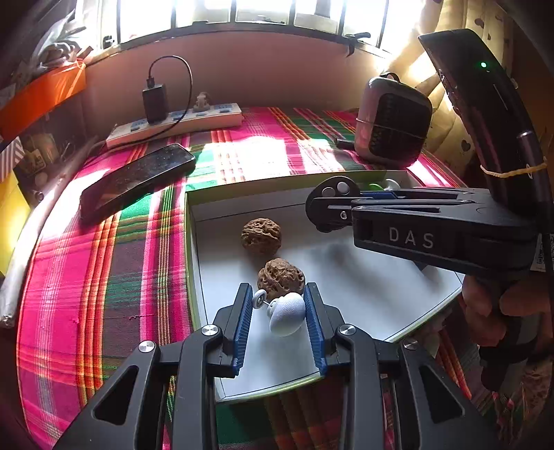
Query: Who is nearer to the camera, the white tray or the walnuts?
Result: The walnuts
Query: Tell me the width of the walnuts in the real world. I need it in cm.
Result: 3.0 cm
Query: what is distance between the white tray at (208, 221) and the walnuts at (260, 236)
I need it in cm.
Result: 6.0 cm
